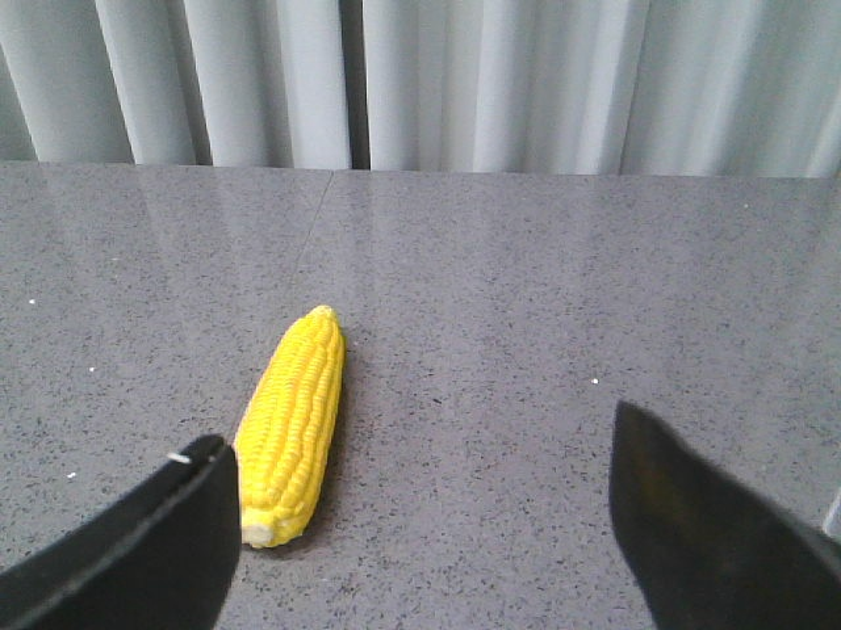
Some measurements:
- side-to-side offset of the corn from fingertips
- 0.071 meters left
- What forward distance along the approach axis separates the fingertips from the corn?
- 0.176 meters
